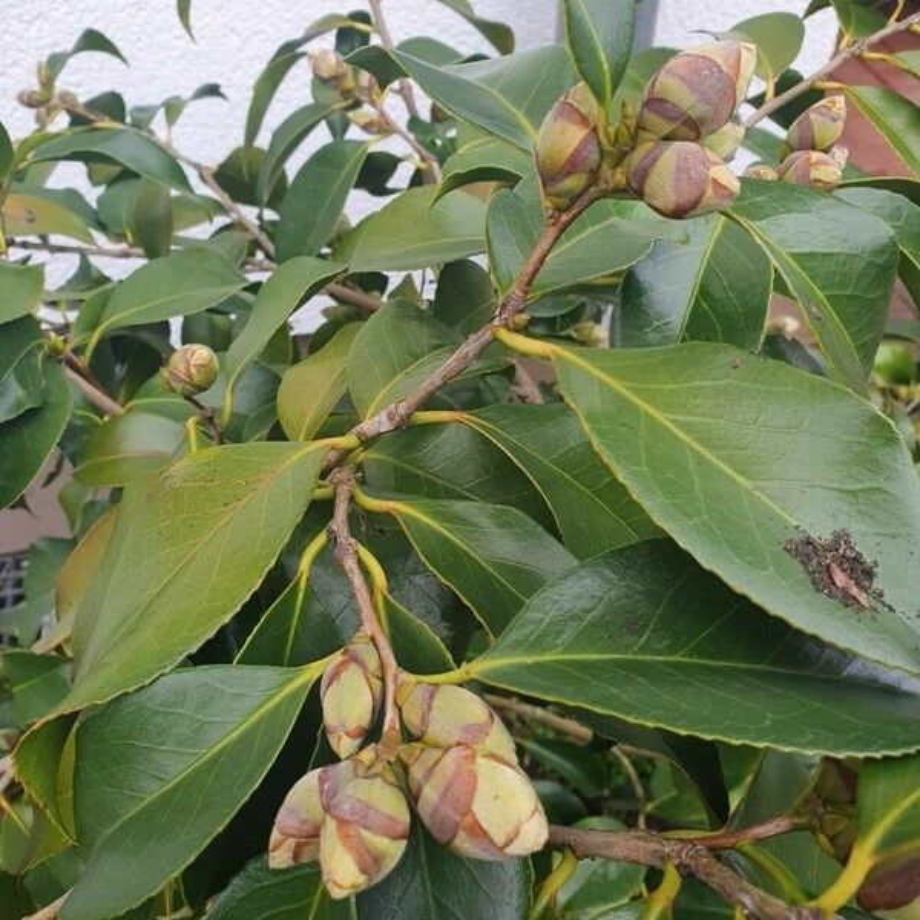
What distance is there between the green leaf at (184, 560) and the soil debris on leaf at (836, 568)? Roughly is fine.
0.14 metres

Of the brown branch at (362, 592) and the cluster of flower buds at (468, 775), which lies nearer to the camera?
the cluster of flower buds

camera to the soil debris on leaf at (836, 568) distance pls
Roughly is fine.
0.27 metres

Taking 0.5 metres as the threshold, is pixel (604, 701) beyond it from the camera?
no

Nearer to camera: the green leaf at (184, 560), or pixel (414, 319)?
the green leaf at (184, 560)

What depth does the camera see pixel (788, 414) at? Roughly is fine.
0.29 metres

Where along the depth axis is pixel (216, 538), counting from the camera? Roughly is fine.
0.33 metres

